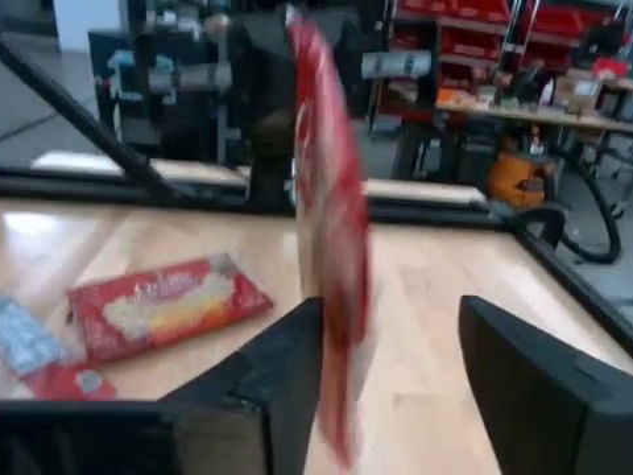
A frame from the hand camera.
fingertips to the red popcorn bag @ 149,309 along approach axis (cm): 22
L/R of the red popcorn bag @ 149,309 w.r.t. gripper: left
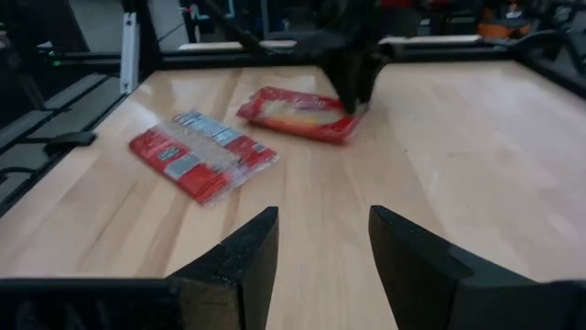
fingertips to the red popcorn bag @ 198,151 along approach axis (cm): 22
L/R of the red popcorn bag @ 198,151 w.r.t. gripper: left
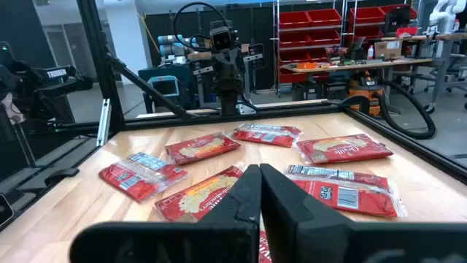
fingertips to the popcorn bag @ 351,148 along approach axis (cm): 34
L/R of the popcorn bag @ 351,148 w.r.t. gripper: right
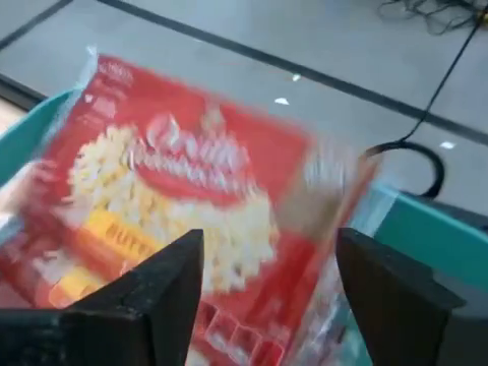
fingertips to the teal basket @ 417,230 along approach axis (cm): 4
L/R of the teal basket @ 417,230 w.r.t. gripper: right
